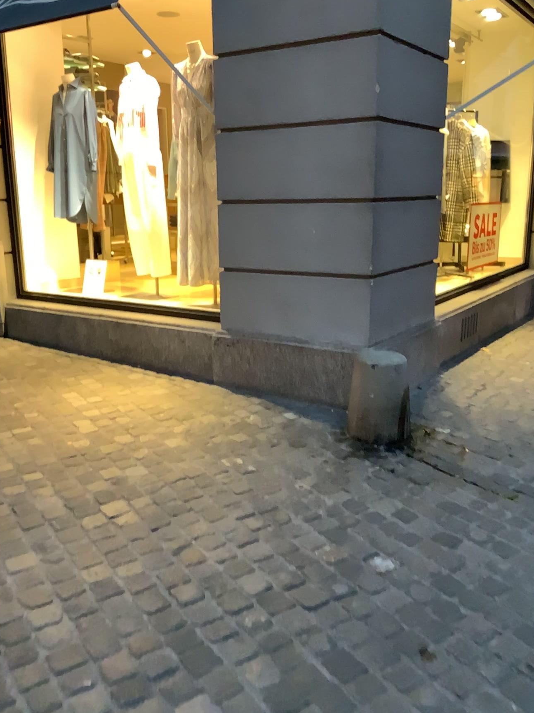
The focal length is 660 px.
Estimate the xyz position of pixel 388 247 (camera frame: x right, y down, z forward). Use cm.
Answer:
(70, -63, 380)

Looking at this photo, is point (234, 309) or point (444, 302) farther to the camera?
point (444, 302)

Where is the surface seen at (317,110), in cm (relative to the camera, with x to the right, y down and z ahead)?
(27, -131, 349)

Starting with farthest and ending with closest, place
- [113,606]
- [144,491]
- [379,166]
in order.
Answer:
[379,166] → [144,491] → [113,606]

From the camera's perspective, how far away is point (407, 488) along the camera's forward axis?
288 centimetres

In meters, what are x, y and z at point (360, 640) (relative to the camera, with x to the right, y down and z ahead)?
(0.27, 0.83, 1.96)

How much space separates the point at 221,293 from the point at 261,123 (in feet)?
3.43

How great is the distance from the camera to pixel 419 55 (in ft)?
12.4

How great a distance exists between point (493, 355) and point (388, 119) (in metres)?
2.15

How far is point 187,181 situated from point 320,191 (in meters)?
1.29

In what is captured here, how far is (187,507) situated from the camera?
269 centimetres

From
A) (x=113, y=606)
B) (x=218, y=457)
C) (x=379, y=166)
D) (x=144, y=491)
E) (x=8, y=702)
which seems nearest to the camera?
(x=8, y=702)

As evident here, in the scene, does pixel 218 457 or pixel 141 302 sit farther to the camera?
pixel 141 302

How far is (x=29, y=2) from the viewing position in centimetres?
370

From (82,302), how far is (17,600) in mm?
3141

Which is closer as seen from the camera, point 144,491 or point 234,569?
point 234,569

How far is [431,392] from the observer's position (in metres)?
4.12

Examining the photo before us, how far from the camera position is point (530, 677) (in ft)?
6.01

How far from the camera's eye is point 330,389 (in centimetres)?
378

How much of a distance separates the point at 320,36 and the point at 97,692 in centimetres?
311

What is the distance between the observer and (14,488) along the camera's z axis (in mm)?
2803

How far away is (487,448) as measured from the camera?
3.30 m

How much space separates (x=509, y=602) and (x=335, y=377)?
70.7 inches
